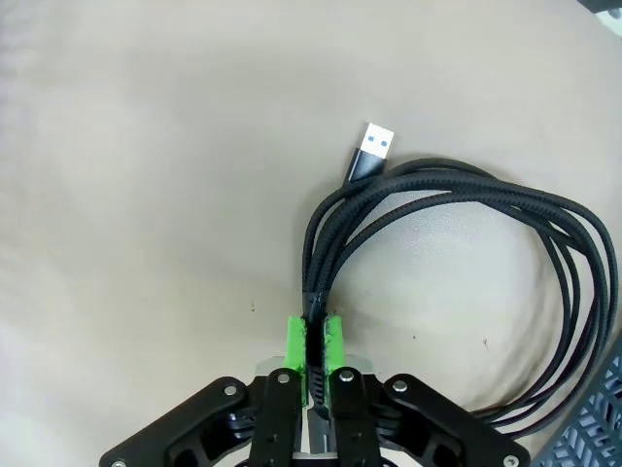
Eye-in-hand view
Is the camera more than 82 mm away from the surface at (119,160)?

yes

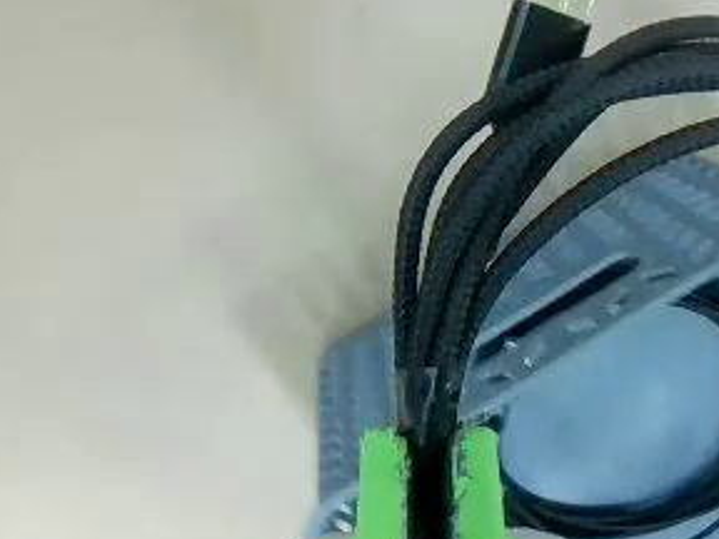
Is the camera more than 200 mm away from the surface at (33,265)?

yes

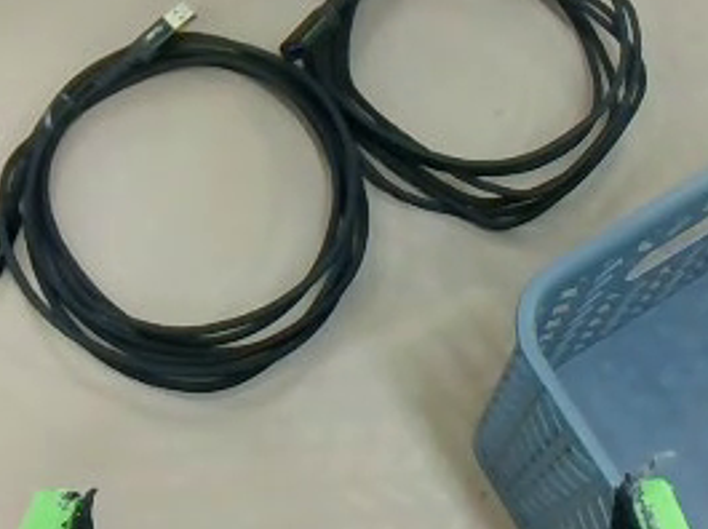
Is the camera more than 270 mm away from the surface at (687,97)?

yes

